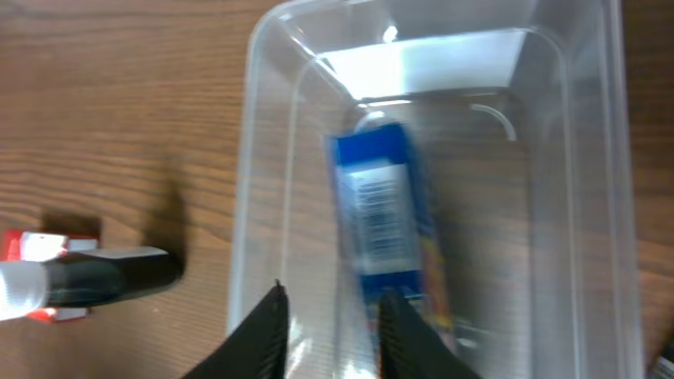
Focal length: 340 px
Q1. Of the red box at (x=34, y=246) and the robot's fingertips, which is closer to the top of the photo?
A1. the red box at (x=34, y=246)

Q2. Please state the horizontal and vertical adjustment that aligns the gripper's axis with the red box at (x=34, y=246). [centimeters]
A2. left 25, down 9

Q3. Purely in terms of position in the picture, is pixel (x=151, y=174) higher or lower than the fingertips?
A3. higher

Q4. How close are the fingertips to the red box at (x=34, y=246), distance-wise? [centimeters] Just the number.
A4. 31

